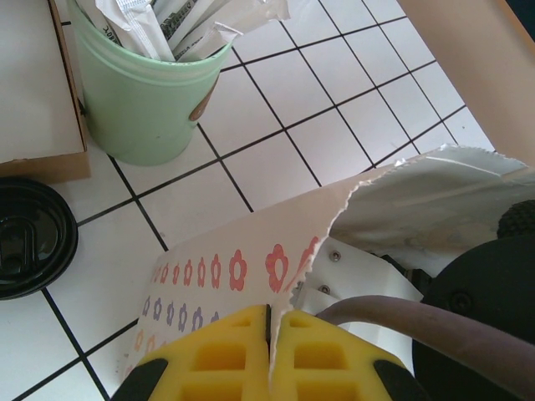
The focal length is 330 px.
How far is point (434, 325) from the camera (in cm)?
6.6
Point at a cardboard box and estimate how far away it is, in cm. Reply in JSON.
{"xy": [43, 148], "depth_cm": 27.3}
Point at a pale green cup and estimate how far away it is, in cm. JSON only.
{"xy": [144, 102], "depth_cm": 23.2}
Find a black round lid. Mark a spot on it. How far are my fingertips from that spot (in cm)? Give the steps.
Where the fingertips would meet: pixel (270, 322), depth ≈ 9.4 cm
Black round lid: pixel (38, 223), depth ≈ 26.2 cm
Forward = object depth − fingertip depth = 26.2 − 9.4 = 16.8 cm
Right of the fingertips ≈ -18.4 cm
Down from the fingertips ≈ -1.7 cm
Distance = √(forward² + right² + down²) = √(16.8² + (-18.4)² + (-1.7)²) = 25.0 cm
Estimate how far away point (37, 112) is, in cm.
27.8
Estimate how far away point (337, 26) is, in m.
0.523
